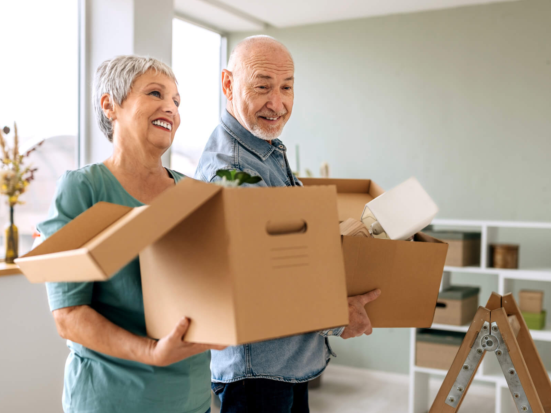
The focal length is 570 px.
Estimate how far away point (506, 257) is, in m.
3.197
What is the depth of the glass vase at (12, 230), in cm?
291.2
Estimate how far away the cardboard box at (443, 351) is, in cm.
331.6
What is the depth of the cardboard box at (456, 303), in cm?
327.0
